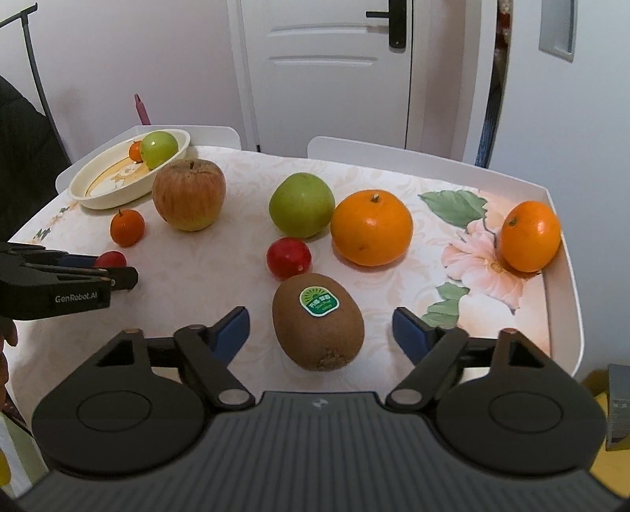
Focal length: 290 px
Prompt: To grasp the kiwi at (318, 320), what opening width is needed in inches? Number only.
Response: 2

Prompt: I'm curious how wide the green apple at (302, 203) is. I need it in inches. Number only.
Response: 2

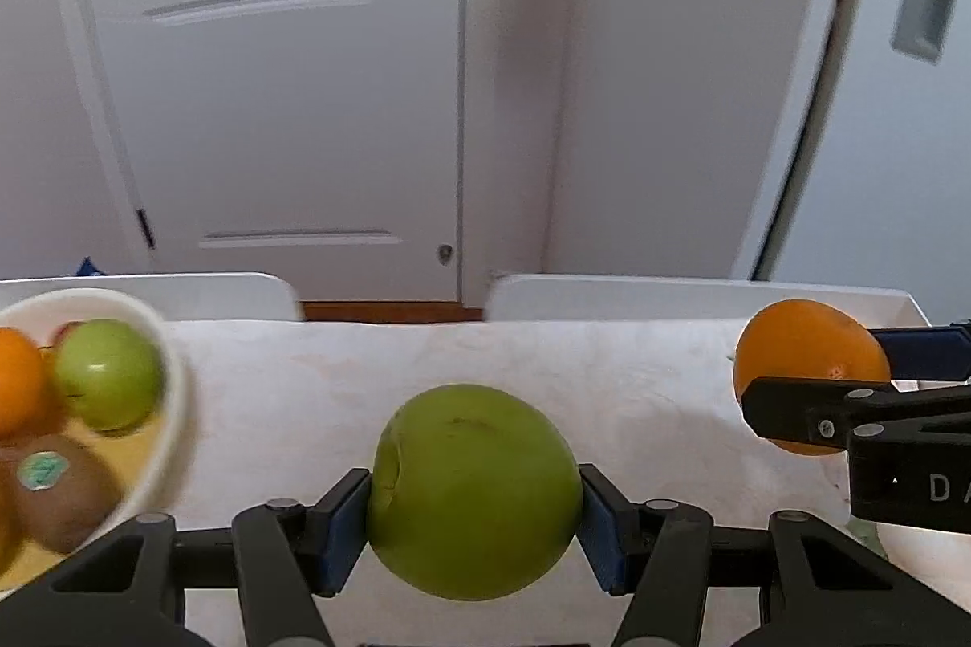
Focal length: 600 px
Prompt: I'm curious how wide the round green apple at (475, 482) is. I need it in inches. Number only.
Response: 2

